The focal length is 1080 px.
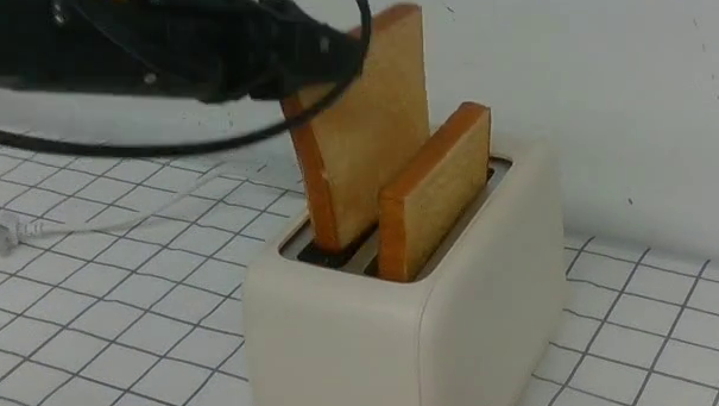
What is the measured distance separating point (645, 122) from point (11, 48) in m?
0.511

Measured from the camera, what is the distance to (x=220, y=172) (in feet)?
3.556

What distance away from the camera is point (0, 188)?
43.66 inches

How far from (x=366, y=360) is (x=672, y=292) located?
351mm

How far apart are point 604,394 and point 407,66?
278 millimetres

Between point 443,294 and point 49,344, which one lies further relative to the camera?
point 49,344

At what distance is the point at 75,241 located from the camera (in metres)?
1.001

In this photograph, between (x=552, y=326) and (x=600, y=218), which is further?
(x=600, y=218)

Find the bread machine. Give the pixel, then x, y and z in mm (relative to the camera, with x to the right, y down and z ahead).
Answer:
(398,373), at (21, 88, 562)

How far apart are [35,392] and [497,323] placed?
367mm

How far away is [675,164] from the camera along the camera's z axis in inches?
32.24

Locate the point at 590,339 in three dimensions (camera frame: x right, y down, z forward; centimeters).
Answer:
(17.0, 10.1, 78.8)

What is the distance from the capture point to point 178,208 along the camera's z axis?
1.028 meters

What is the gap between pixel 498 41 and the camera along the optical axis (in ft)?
2.757

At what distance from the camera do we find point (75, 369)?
0.830 meters

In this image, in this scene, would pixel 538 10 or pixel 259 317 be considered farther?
pixel 538 10

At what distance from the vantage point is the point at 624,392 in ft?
2.408

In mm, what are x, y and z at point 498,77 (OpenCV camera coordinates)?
(112, -101, 860)
